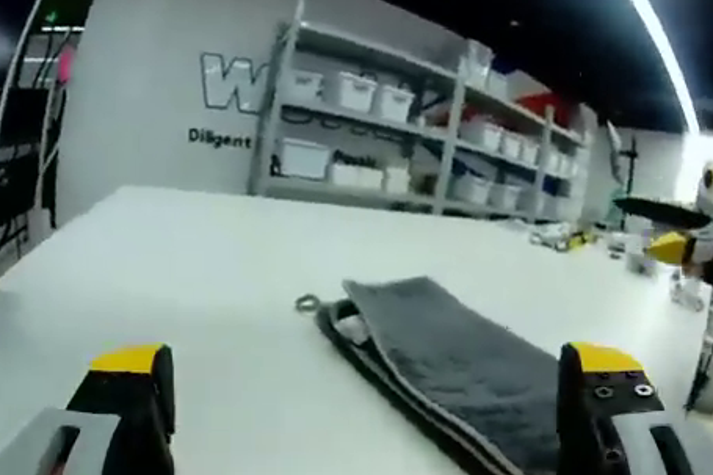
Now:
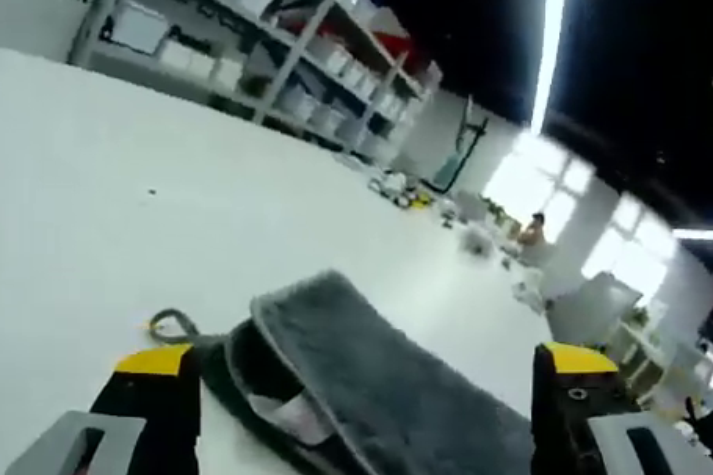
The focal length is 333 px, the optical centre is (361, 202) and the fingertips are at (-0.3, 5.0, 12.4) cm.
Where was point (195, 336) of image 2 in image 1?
[317, 304]
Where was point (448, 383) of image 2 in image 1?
[508, 345]
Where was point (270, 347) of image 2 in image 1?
[359, 311]
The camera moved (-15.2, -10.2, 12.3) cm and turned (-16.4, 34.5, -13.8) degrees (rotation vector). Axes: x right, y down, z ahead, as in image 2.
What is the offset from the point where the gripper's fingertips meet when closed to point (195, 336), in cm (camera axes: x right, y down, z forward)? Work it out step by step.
In image 1: (317, 304)
Lens distortion: too large to triangulate
Depth by eye ≈ 18.1 cm
Right of the camera ≈ -10.6 cm
Down from the camera ≈ 8.5 cm
From the fingertips = (right, down, depth) - fingertips = (-10.6, 8.5, 18.1) - (-0.3, 5.0, 12.4) = (-10.3, 3.5, 5.7) cm
Between the fingers? no
